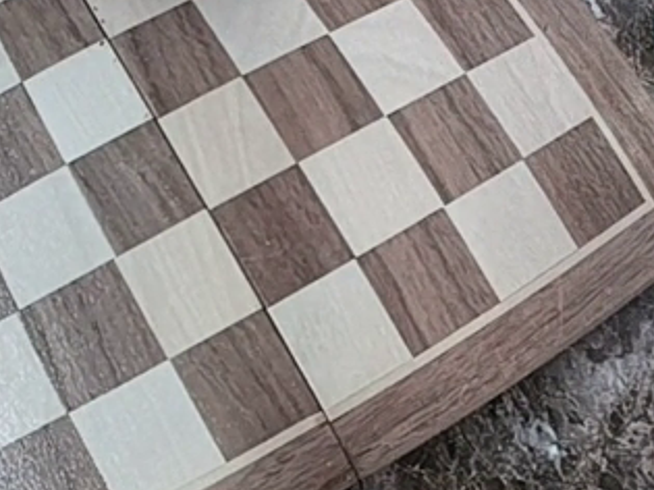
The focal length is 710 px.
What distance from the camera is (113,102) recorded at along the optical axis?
7.58 inches

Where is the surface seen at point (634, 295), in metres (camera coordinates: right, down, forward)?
(0.092, 0.015, 0.200)

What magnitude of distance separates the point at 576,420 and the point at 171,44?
172 millimetres

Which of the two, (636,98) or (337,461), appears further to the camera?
(636,98)

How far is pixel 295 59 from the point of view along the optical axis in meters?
0.203

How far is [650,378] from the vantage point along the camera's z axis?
0.228 m

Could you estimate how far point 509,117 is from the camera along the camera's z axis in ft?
0.681

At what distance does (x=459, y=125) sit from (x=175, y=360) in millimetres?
104

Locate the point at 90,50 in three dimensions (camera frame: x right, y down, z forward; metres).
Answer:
(-0.068, -0.058, 0.195)

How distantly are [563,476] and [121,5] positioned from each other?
20.1 cm

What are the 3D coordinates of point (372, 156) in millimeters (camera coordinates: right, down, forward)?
(13, -24, 199)

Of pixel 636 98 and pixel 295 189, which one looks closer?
pixel 295 189

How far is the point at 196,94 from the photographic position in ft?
0.644

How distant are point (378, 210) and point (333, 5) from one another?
6.6cm

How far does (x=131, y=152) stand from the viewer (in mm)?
190

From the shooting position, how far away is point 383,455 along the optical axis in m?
0.180

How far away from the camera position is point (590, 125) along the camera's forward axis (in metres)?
0.211

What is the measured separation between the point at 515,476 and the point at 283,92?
13.6 cm

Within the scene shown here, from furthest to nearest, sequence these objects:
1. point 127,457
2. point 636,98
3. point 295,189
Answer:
1. point 636,98
2. point 295,189
3. point 127,457

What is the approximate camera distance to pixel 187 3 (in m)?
0.203

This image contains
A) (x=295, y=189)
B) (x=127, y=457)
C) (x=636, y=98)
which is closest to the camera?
(x=127, y=457)

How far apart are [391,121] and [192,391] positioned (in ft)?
0.305
